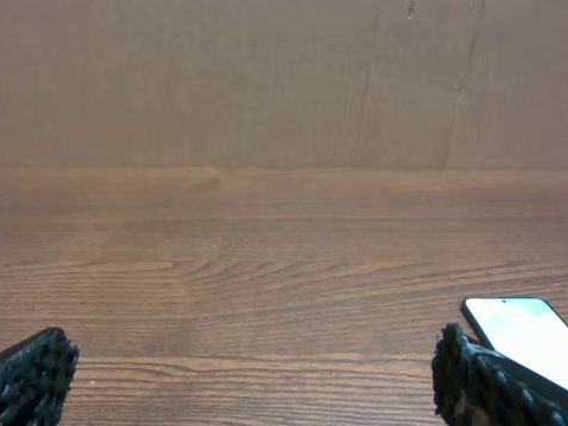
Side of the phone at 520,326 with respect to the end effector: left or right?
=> Right, as far as I can tell.
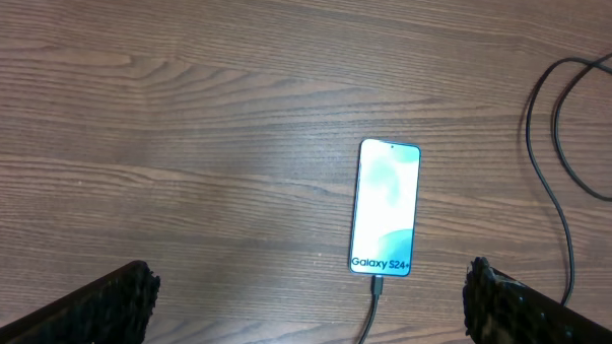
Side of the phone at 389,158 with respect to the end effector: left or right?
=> Right, as far as I can tell.
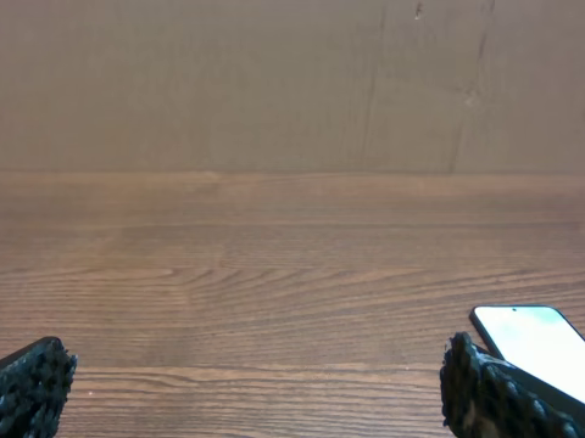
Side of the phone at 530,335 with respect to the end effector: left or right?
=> Right, as far as I can tell.
